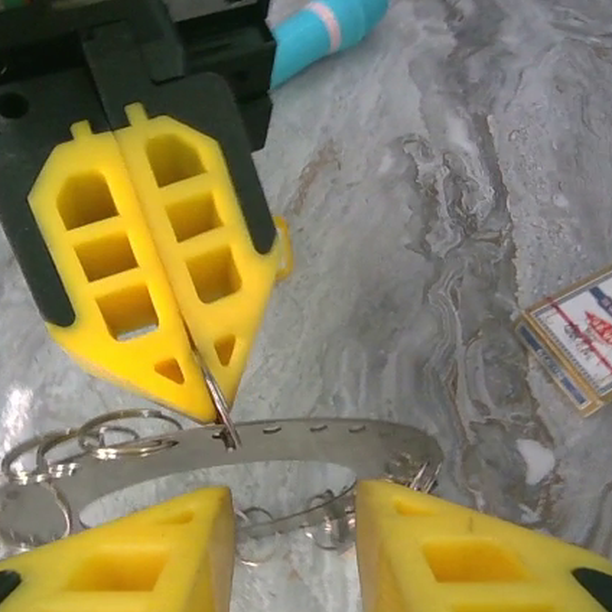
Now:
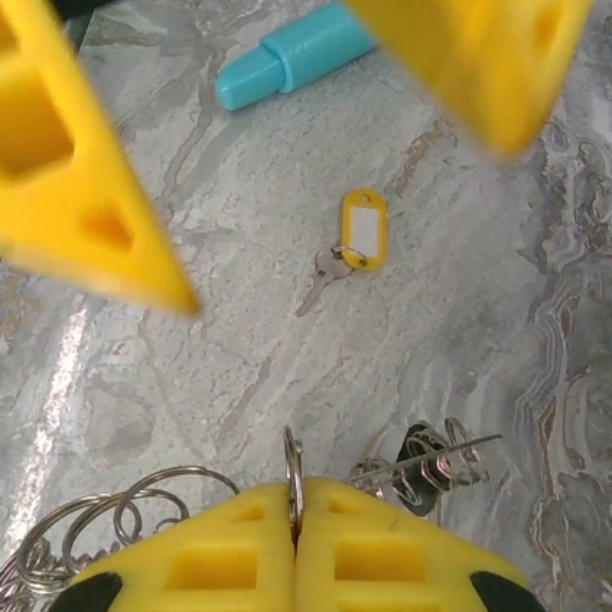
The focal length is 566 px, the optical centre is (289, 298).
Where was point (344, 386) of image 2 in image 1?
[272, 379]
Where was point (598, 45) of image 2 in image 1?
[445, 76]
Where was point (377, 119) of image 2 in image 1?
[269, 155]
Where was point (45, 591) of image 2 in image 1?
hidden
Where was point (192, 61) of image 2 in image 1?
hidden
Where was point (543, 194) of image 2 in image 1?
[419, 197]
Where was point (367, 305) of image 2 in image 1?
[283, 308]
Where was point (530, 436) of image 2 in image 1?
[440, 395]
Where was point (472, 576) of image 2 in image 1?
on the gripper
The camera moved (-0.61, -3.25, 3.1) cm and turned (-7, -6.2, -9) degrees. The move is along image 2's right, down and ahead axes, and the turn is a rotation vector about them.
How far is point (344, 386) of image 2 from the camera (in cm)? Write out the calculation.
Same point in image 1: (272, 379)
Lens distortion: small
Corrected for the turn = (272, 379) rotated by (7, 6.2, 9) degrees = (326, 311)
Disparity in y = 311 − 386 = -75 px
Pixels from centre = 311 − 298 = 13 px
Depth = (focal length × move down − pixels from centre × move ahead) ÷ disparity = (566 × (-3.25) − 13 × 3.1) ÷ (-75) = (-1839.5 − 40.3) ÷ (-75) = -1879.8 ÷ (-75) = 25.1 cm
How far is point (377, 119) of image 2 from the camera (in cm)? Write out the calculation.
Same point in image 1: (269, 155)
Lens distortion: small
Corrected for the turn = (269, 155) rotated by (7, 6.2, 9) degrees = (360, 82)
Disparity in y = 82 − 119 = -37 px
Pixels from centre = 82 − 298 = -216 px
Depth = (focal length × move down − pixels from centre × move ahead) ÷ disparity = (566 × (-3.25) − (-216) × 3.1) ÷ (-37) = (-1839.5 − (-669.6)) ÷ (-37) = -1169.9 ÷ (-37) = 31.6 cm
